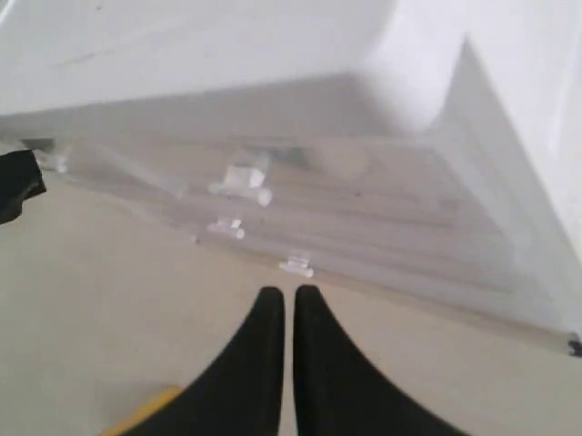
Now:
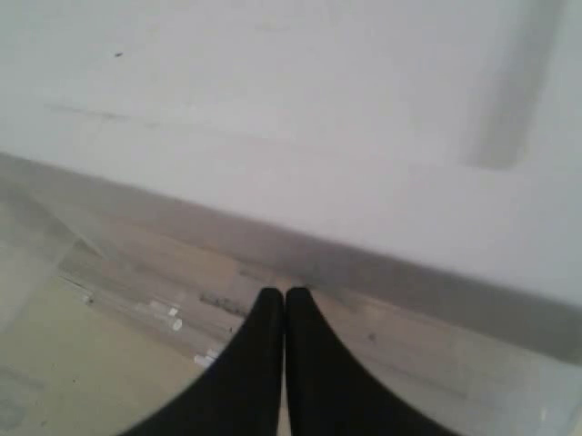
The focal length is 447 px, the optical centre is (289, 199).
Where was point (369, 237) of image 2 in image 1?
[219, 80]
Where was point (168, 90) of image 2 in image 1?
[123, 21]
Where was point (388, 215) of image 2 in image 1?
[232, 58]
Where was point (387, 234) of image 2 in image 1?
[229, 73]
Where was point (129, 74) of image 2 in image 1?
[102, 20]
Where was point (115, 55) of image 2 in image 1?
[96, 9]
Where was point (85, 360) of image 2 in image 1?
[203, 286]
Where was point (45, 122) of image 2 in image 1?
[52, 79]
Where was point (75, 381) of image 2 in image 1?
[199, 303]
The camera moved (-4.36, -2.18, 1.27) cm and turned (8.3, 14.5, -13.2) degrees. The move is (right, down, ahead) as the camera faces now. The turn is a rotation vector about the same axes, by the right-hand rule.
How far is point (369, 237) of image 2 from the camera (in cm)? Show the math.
Match in image 1: (219, 80)
Lens distortion: small
Without the rotation = (219, 80) rotated by (-8.3, -14.5, 13.2) degrees = (124, 115)
Disparity in x = 124 - 369 = -245 px
Pixels from centre = 124 - 289 = -165 px
Depth = (focal length × move right - pixels from centre × move ahead) / disparity = (447 × (-4.36) - (-165) × 1.27) / (-245) = (-1948.92 - (-209.55)) / (-245) = -1739.37 / (-245) = 7.1 cm
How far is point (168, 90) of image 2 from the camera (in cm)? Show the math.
Match in image 1: (123, 21)
Lens distortion: small
Without the rotation = (123, 21) rotated by (-8.3, -14.5, 13.2) degrees = (36, 27)
Disparity in x = 36 - 168 = -132 px
Pixels from centre = 36 - 289 = -253 px
Depth = (focal length × move right - pixels from centre × move ahead) / disparity = (447 × (-4.36) - (-253) × 1.27) / (-132) = (-1948.92 - (-321.31)) / (-132) = -1627.61 / (-132) = 12.3 cm
